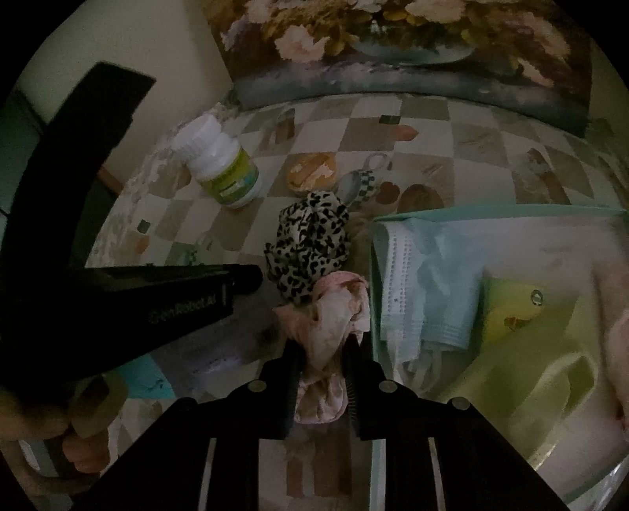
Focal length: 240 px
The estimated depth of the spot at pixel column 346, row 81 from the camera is 26.7 centimetres.
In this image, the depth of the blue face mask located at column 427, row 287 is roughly 12.9 centimetres.
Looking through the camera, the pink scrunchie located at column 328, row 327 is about 10.9 centimetres away.
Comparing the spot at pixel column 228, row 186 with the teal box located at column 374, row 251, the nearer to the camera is the teal box located at column 374, row 251.
